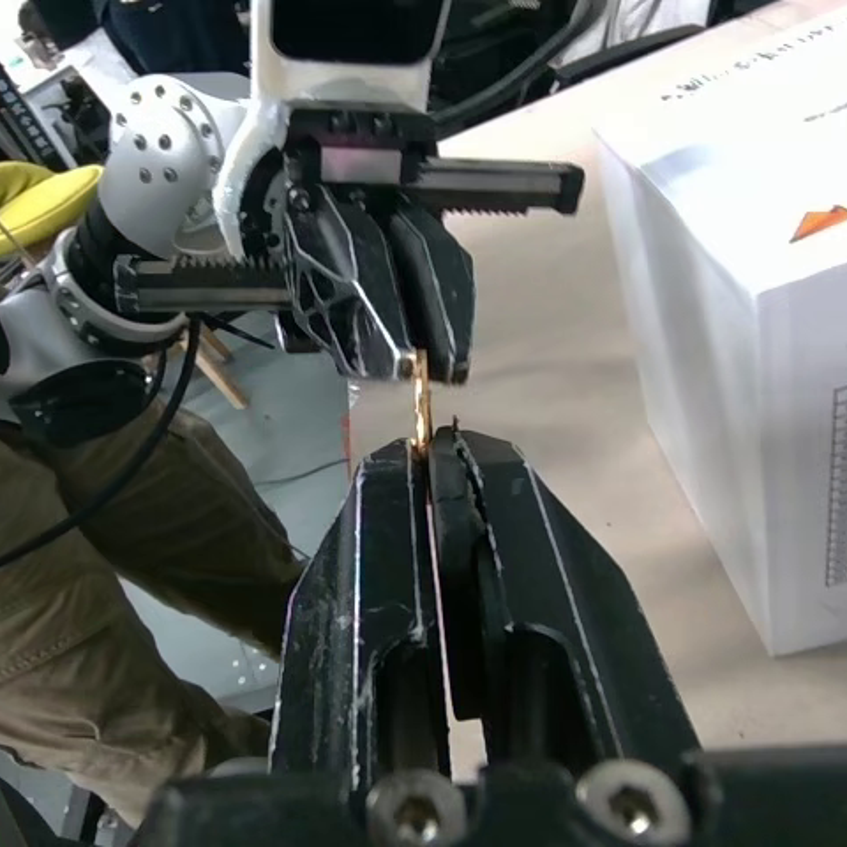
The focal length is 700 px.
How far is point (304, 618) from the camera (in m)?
0.068
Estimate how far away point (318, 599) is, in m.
0.068
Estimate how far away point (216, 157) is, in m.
0.271
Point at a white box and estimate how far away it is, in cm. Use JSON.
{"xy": [766, 186], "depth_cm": 16.5}
